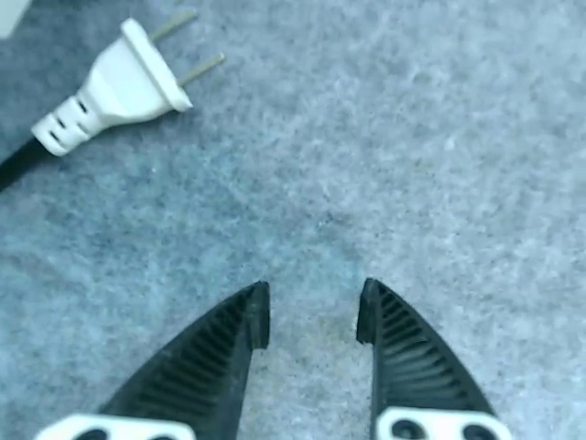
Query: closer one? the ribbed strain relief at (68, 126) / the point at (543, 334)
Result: the ribbed strain relief at (68, 126)
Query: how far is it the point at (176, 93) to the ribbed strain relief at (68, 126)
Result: 3.0 centimeters
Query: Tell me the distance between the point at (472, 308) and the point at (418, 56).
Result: 7.7 centimeters
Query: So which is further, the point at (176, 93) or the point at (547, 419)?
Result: the point at (547, 419)
